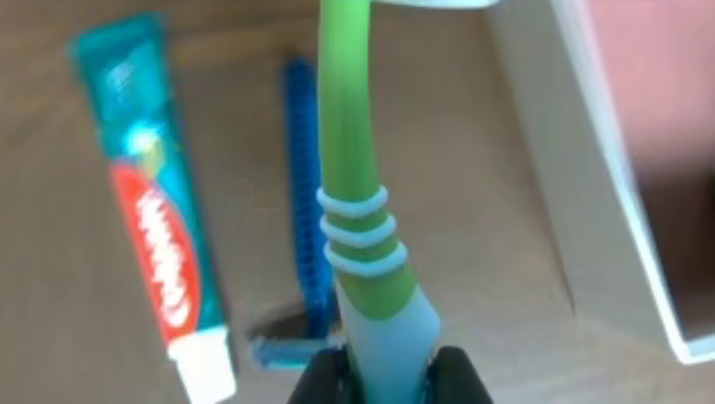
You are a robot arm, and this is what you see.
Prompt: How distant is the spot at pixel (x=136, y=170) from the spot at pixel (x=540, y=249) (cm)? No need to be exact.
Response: approximately 15 cm

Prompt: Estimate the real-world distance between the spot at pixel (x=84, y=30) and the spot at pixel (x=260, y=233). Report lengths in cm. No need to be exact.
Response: approximately 11 cm

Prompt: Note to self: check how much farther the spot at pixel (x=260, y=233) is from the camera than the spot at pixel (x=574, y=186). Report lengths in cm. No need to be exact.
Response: approximately 5 cm

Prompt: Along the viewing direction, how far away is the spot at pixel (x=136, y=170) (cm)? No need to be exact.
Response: approximately 27 cm

